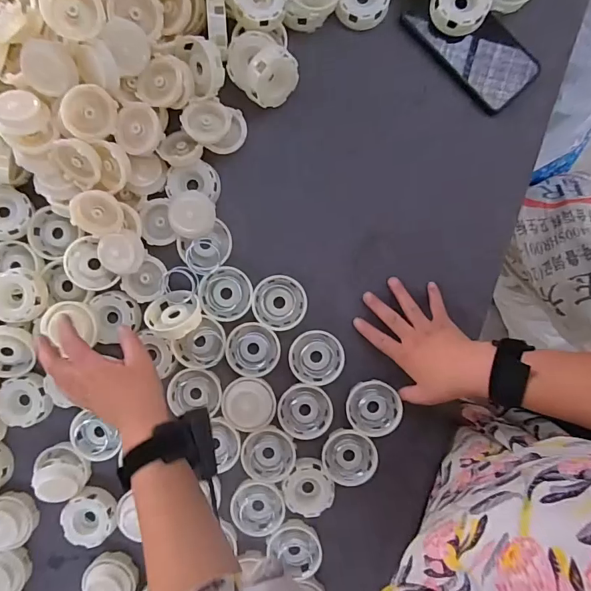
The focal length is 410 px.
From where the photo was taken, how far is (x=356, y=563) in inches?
20.47

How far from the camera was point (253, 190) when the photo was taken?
1.542 ft

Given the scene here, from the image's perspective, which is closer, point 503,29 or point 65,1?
point 65,1

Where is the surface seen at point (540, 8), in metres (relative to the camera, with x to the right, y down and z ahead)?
(0.259, -0.305, 0.441)

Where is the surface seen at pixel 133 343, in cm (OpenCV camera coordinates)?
(-16.0, 4.7, 40.4)

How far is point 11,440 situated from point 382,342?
445mm

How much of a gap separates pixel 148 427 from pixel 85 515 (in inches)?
8.24

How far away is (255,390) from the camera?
46.4 centimetres

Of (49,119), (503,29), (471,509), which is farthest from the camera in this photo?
(503,29)

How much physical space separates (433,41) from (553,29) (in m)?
0.120

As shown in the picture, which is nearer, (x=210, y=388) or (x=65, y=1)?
(x=65, y=1)

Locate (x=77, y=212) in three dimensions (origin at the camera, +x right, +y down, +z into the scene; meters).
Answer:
(-0.229, -0.087, 0.422)

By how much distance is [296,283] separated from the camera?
47.8cm

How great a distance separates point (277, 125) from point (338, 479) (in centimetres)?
40.7

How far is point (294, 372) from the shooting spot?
18.83 inches

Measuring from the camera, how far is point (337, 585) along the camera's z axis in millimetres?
519

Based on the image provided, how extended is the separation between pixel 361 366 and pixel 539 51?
1.271ft

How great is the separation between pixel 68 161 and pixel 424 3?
42.1cm

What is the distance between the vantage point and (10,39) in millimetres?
376

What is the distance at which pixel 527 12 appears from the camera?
444mm

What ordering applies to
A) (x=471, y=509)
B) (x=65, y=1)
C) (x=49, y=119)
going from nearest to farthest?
(x=471, y=509), (x=65, y=1), (x=49, y=119)

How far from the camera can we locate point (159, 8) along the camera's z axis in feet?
1.308

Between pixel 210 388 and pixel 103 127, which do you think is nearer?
pixel 103 127
